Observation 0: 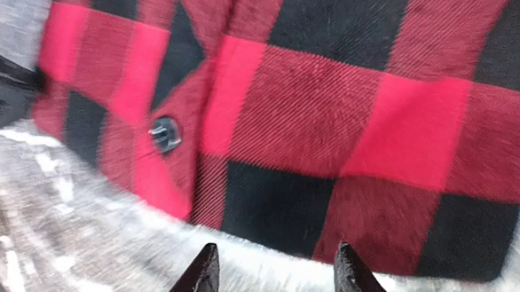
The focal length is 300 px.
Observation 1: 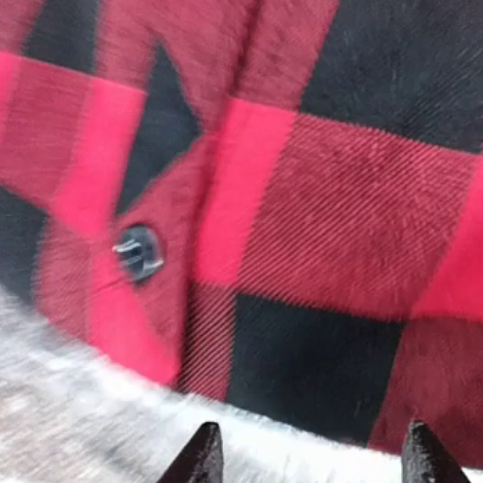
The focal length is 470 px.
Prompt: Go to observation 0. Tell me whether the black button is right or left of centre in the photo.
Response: left

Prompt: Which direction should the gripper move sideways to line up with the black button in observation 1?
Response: left

